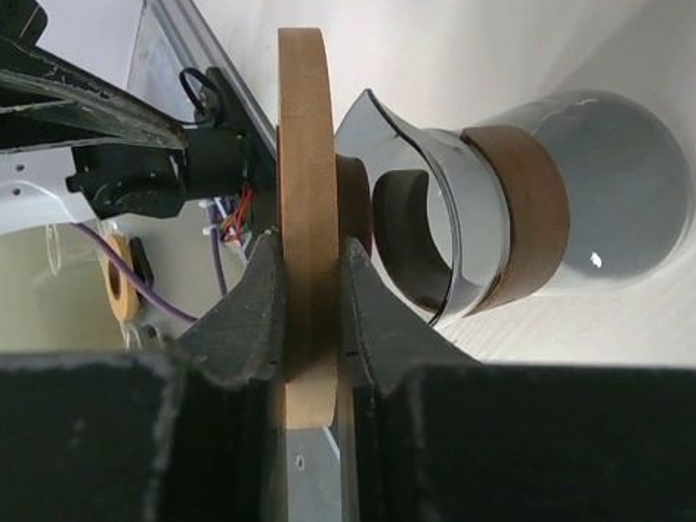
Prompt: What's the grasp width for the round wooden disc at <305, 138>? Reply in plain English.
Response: I'd estimate 0.013 metres.

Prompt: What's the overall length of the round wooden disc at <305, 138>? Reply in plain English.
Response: I'd say 0.097 metres.

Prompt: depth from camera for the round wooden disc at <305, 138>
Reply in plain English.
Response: About 0.133 metres.

